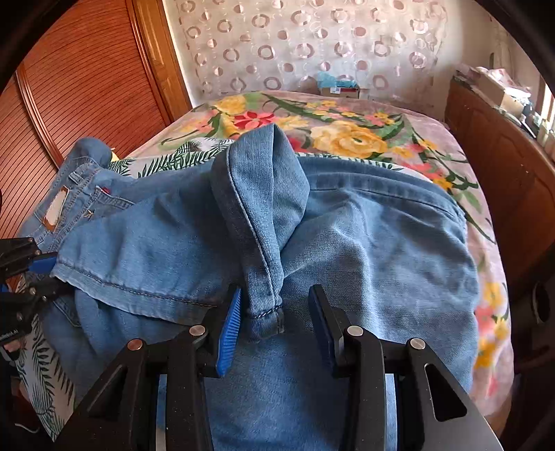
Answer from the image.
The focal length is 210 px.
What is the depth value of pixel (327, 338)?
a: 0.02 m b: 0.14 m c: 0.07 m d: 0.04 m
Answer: c
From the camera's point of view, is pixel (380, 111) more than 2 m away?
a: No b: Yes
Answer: a
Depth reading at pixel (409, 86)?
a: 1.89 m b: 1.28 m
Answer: b
